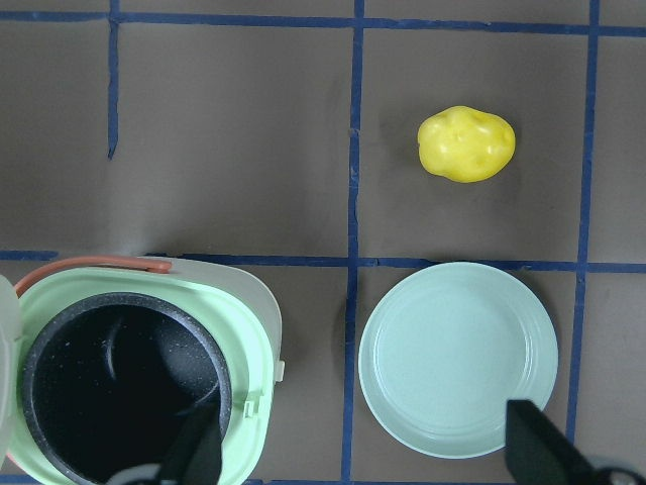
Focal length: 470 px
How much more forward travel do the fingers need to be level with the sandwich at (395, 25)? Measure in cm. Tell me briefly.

This photo doesn't show any sandwich.

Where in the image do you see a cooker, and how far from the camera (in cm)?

(247, 354), 30.9 cm

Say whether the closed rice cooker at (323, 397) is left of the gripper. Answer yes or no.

I can't find the closed rice cooker in this picture.

